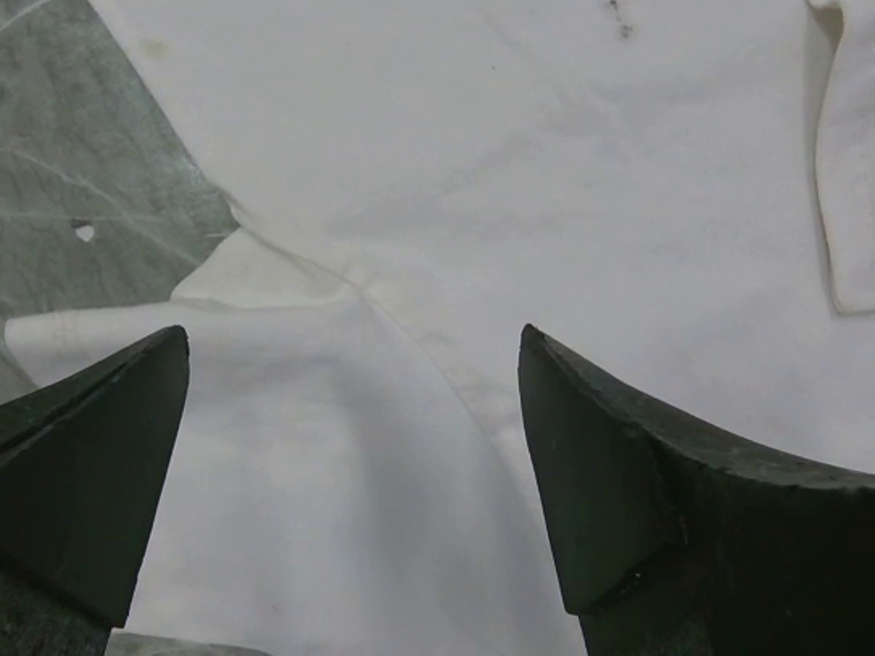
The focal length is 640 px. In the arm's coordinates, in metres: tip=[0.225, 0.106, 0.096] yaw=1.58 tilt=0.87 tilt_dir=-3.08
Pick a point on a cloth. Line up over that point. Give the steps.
Cloth: pixel (479, 108)
Where the gripper would land: (375, 313)
Offset right in the image ≈ 0.038 m
Offset up in the image ≈ 0.076 m
Image right, in the arm's axes = (cos(yaw), sin(yaw)) = (cos(1.58), sin(1.58)) = (-0.009, 1.000)
Image up, in the arm's axes = (-sin(yaw), cos(yaw)) = (-1.000, -0.009)
Move = offset right × image right + offset up × image up = 0.038 × (-0.009, 1.000) + 0.076 × (-1.000, -0.009) = (-0.076, 0.037) m
Goal = tip + move = (0.225, 0.106) + (-0.076, 0.037) = (0.149, 0.143) m
Distance to move = √((-0.076)² + 0.037²) = 0.085 m
Lined up already (within 0.02 m)? 0.085 ≥ 0.02, so no
